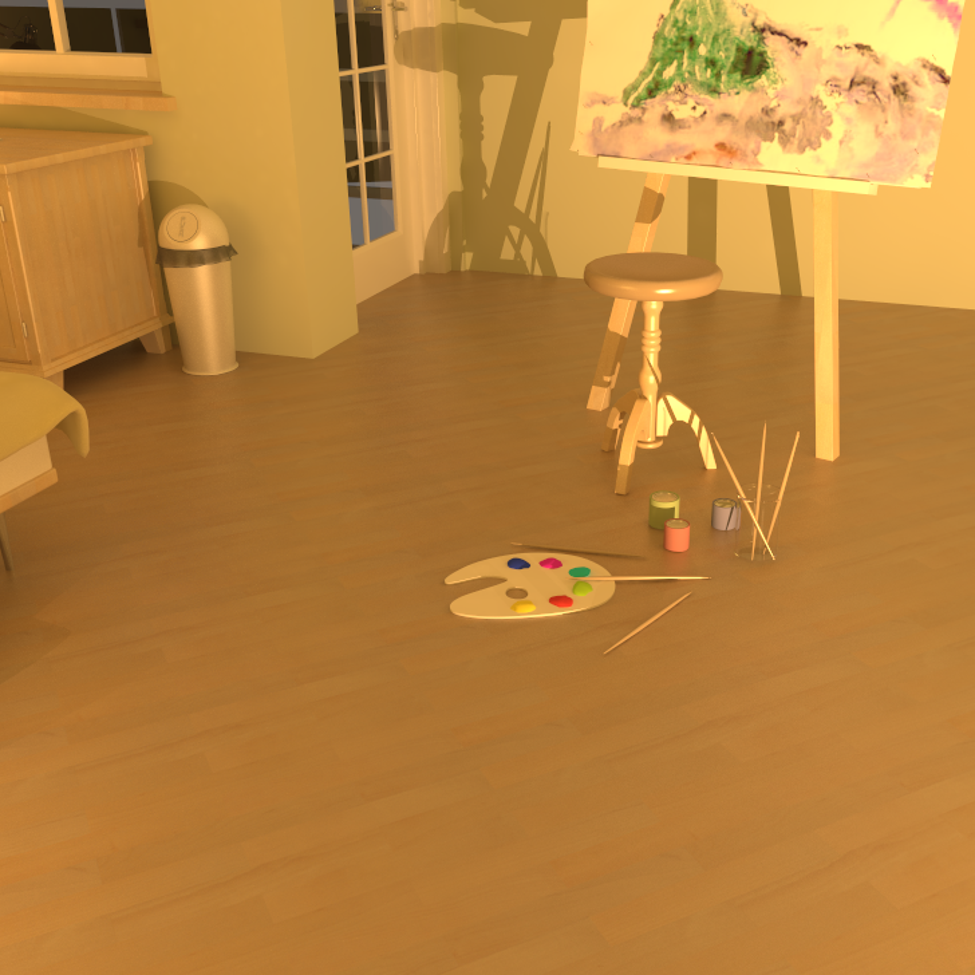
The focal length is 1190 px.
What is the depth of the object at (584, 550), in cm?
274.3
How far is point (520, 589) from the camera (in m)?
2.589
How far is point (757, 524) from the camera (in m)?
2.654
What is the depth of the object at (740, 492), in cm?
268.8
